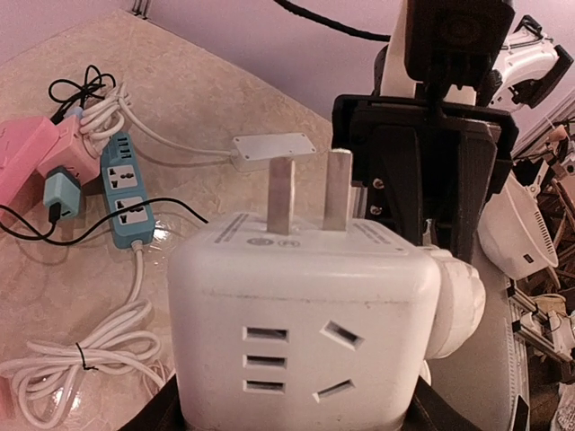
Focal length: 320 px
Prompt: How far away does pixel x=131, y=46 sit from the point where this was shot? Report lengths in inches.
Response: 21.0 inches

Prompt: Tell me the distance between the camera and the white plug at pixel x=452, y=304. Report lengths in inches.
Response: 3.1 inches

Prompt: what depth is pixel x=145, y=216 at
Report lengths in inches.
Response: 13.3 inches

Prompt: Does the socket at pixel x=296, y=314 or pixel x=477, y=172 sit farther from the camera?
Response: pixel x=477, y=172

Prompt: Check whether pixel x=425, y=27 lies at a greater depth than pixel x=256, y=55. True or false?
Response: false

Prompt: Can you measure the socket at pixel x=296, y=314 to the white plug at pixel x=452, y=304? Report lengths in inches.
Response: 2.1 inches

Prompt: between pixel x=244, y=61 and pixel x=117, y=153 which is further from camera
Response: pixel x=244, y=61

